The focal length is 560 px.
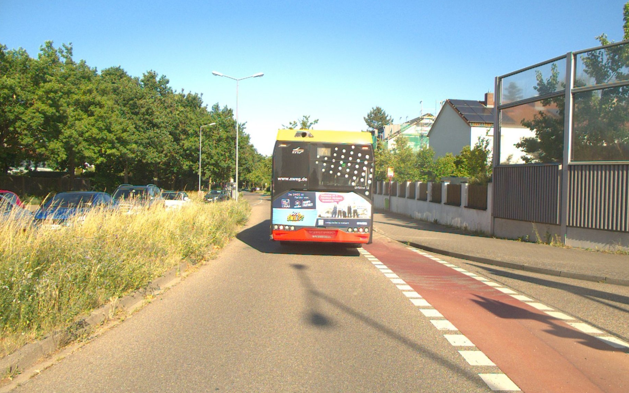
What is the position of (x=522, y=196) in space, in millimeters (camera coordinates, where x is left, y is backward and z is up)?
(-6926, -18380, 10)

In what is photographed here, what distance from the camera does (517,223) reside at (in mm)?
18852

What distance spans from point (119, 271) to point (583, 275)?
9322 mm

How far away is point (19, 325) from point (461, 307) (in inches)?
217

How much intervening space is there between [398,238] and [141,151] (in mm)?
46264

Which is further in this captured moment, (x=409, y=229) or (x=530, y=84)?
(x=409, y=229)

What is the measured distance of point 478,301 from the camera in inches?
327

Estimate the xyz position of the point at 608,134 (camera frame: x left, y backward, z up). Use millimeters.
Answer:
(-8194, -15347, 1656)

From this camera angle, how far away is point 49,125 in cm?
4101

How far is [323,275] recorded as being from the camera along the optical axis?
10.9 m

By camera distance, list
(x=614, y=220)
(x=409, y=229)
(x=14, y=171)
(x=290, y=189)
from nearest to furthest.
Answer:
(x=290, y=189), (x=614, y=220), (x=409, y=229), (x=14, y=171)

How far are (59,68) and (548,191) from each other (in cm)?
3454

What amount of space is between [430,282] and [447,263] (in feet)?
11.4

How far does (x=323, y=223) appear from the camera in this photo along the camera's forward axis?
13262mm

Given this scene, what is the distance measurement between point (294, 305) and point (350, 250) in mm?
8239

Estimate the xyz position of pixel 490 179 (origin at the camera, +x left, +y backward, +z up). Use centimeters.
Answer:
(-690, -2168, 63)

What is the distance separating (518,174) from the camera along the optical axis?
61.2 feet

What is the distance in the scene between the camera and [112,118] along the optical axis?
48880mm

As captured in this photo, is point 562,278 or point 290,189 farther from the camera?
point 290,189

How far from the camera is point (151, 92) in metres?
72.7

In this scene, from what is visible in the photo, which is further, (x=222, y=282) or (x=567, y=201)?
(x=567, y=201)

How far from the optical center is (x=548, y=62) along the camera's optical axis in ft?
57.0

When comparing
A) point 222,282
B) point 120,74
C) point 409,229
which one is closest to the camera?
point 222,282
